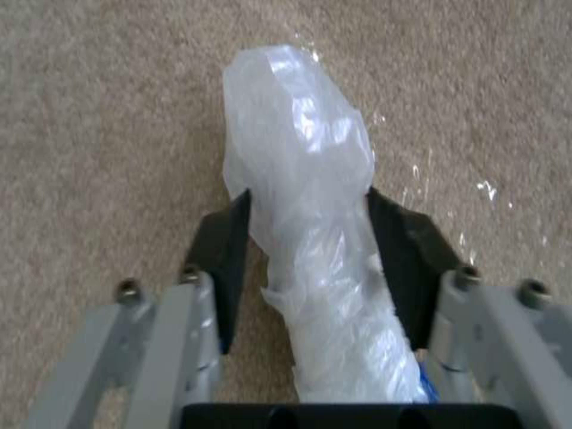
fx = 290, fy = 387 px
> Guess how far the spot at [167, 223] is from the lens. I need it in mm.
Depth: 144 mm.
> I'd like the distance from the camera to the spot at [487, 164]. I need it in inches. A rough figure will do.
About 7 in.
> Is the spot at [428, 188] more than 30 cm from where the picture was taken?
Nope.
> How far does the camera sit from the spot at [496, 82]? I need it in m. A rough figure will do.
I'd say 0.17 m.
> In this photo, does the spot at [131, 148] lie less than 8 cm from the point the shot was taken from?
Nope.
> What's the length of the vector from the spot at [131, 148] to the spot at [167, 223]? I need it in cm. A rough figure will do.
Around 3 cm.
